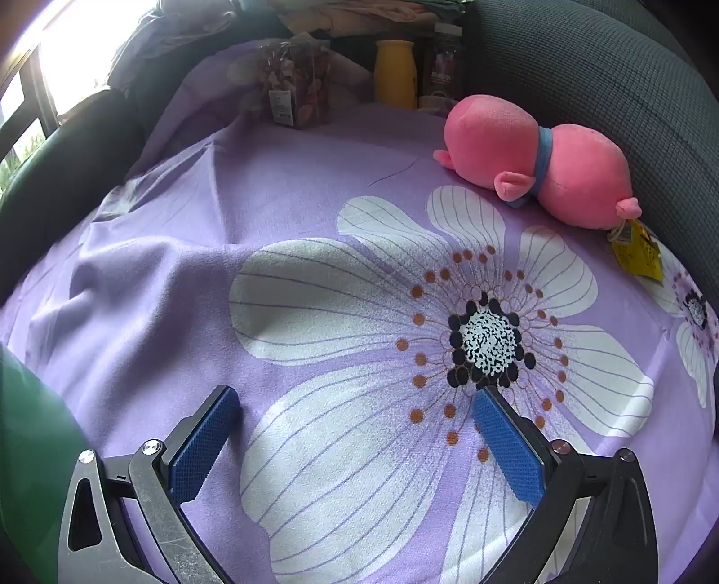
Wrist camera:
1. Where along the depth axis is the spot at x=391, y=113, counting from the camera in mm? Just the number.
295
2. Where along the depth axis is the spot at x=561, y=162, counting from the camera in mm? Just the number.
140
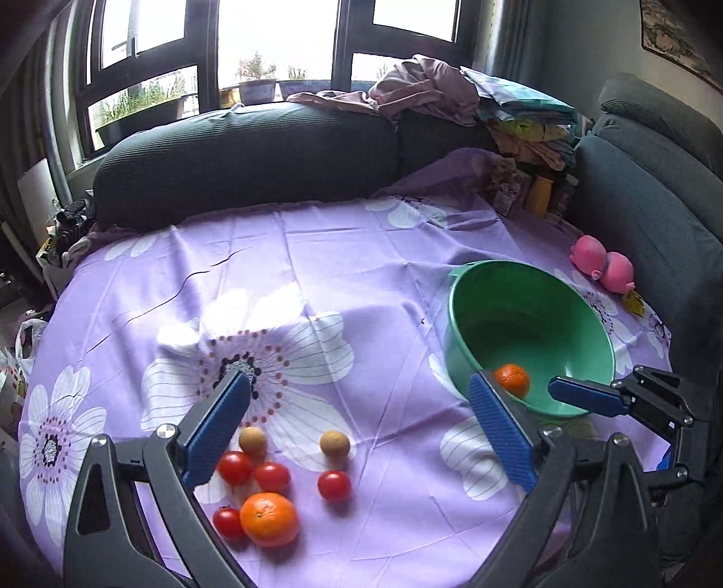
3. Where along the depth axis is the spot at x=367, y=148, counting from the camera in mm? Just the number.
548
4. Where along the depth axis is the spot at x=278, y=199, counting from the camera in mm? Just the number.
536
